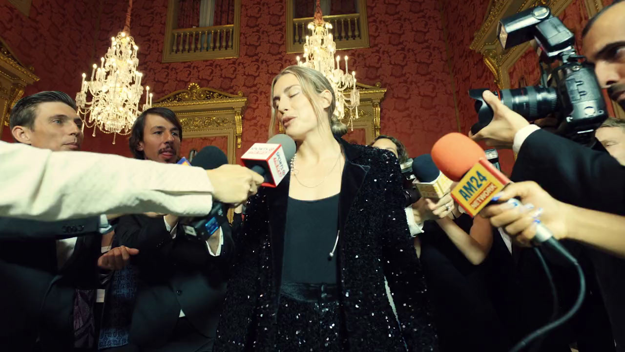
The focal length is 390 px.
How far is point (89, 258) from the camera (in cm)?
97.4
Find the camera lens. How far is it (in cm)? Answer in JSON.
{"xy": [531, 101], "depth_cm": 65.3}
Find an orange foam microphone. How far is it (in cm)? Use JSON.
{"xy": [468, 171], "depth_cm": 55.5}
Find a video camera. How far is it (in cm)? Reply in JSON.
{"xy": [555, 86], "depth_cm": 66.7}
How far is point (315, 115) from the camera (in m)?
0.984
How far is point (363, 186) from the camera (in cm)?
85.8
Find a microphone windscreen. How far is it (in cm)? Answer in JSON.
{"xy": [456, 155], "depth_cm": 57.7}
